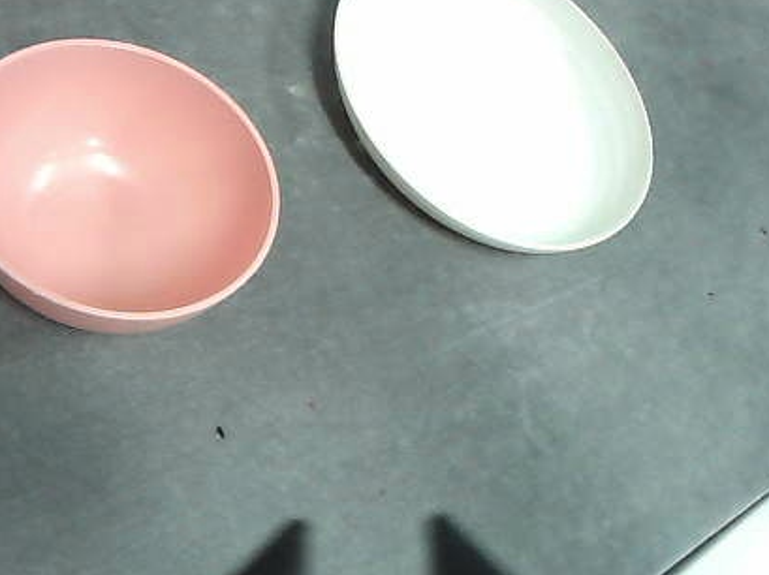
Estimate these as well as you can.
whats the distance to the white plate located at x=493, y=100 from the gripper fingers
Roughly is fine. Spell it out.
Forty-two centimetres
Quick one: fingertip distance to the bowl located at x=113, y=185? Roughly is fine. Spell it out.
Twenty-nine centimetres
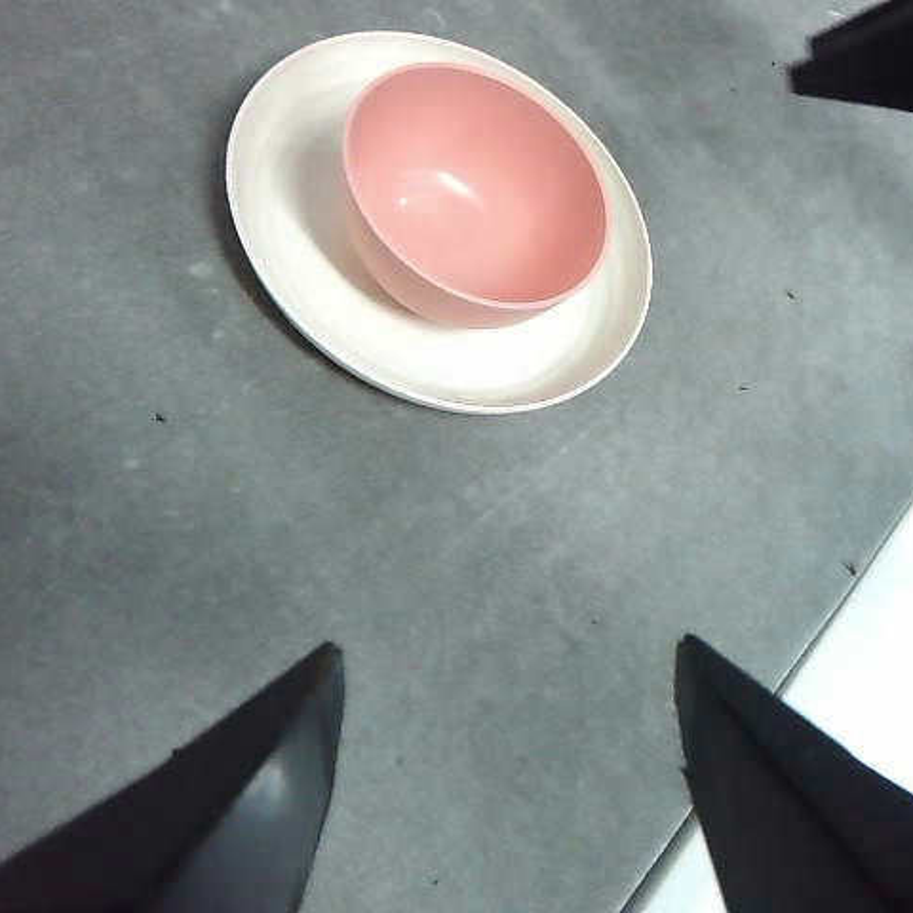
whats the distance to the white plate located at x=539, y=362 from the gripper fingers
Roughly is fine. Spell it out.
Twenty-nine centimetres
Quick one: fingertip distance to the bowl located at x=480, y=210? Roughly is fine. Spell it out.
Thirty-four centimetres
